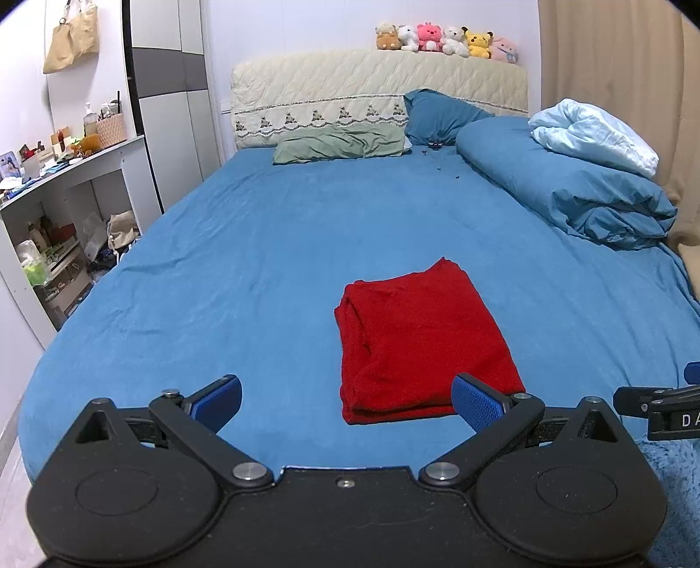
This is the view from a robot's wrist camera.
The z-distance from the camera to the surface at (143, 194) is 41.7 in.
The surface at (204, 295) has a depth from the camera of 23.0 in.
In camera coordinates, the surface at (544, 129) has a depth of 31.9 in.
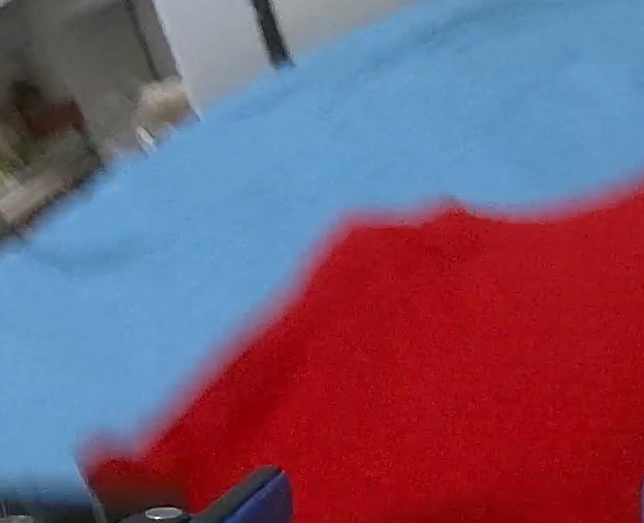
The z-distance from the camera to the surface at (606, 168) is 18.6 in.
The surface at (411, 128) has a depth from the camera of 27.1 in.
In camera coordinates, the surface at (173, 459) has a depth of 12.8 in.
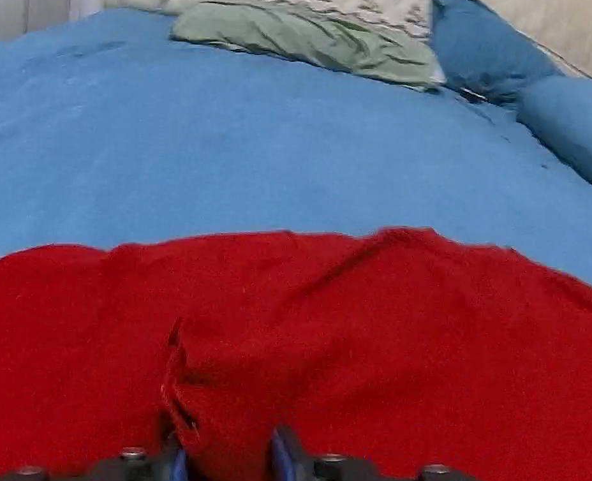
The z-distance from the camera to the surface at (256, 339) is 7.6 in.
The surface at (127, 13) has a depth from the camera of 45.9 in.
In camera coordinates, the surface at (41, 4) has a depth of 46.8 in.
